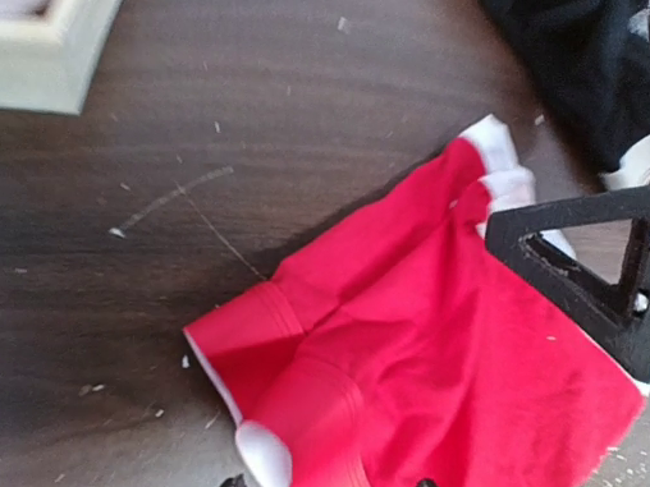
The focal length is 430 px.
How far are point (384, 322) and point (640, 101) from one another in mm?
290

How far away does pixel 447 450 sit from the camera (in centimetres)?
15.9

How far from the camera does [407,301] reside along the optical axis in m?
0.171

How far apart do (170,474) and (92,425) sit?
0.035 m

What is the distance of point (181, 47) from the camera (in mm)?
172

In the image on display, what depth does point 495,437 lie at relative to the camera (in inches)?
6.64

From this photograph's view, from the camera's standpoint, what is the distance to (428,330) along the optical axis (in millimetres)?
170

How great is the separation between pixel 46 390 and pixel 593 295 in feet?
0.644

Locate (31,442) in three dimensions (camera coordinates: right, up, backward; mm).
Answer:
(-108, -71, -120)

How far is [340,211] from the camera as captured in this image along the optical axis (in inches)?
7.26

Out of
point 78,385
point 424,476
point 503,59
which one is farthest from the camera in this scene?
point 503,59

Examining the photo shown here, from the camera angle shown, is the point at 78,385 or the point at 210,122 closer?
the point at 78,385

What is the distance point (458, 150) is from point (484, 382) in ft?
0.360

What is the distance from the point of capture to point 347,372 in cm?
14.6

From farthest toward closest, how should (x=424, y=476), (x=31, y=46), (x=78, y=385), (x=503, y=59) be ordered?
(x=503, y=59)
(x=424, y=476)
(x=78, y=385)
(x=31, y=46)

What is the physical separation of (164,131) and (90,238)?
52mm

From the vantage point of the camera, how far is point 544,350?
0.188 m

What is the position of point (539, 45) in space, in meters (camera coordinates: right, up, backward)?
(0.142, 0.135, -0.244)

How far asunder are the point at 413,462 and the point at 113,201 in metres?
0.154

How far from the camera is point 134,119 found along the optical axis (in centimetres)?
15.9

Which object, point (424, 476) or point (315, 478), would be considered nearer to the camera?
point (315, 478)

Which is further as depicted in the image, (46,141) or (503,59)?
(503,59)

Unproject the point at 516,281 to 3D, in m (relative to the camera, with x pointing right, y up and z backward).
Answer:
(0.091, -0.017, -0.189)
